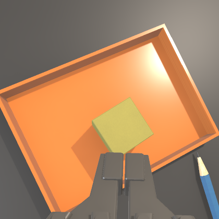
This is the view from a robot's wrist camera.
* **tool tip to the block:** 0.066 m
